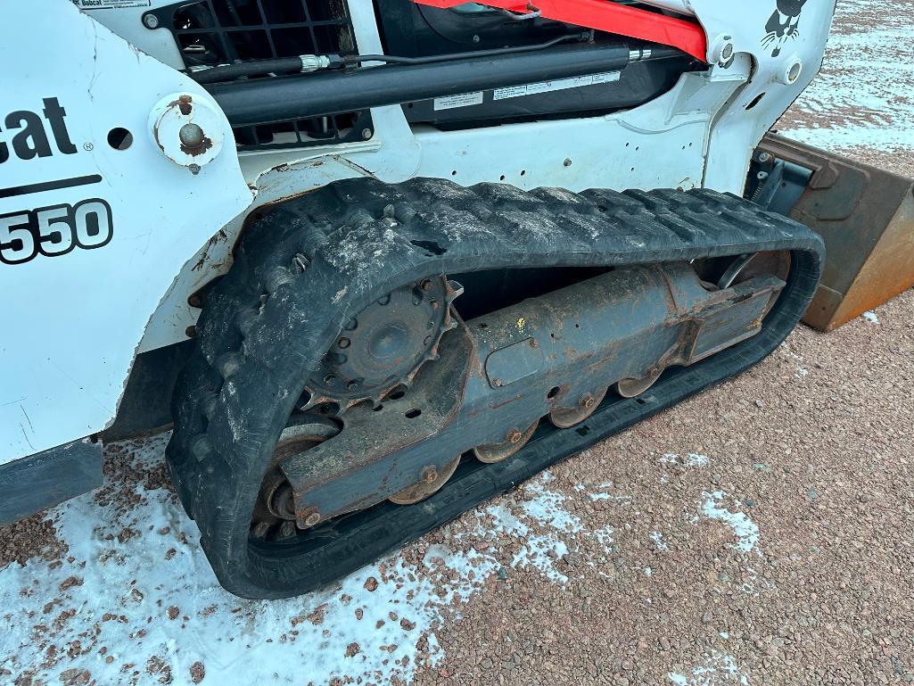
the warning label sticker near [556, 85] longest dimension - 0.33 m
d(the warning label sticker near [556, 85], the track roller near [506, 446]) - 0.97 m
